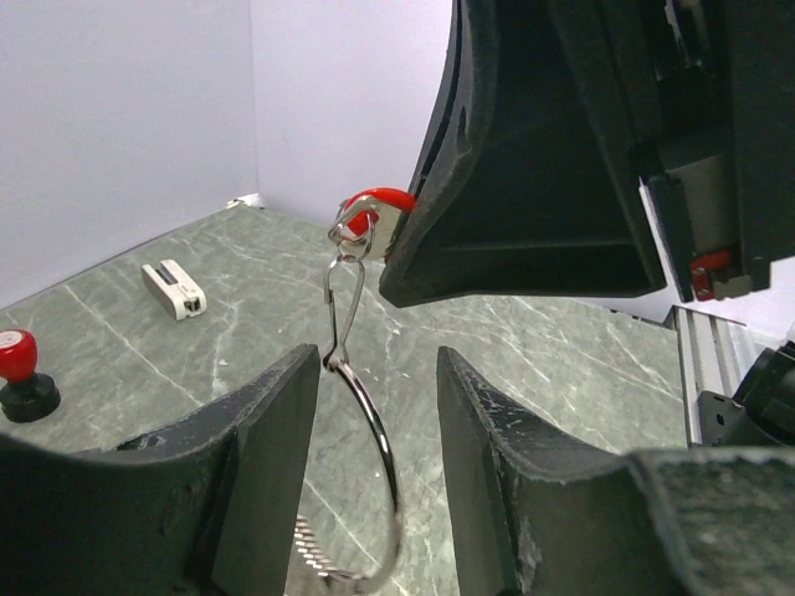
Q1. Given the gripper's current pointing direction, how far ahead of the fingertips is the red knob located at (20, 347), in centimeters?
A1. 13.4cm

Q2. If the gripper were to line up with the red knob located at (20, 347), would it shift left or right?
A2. Left

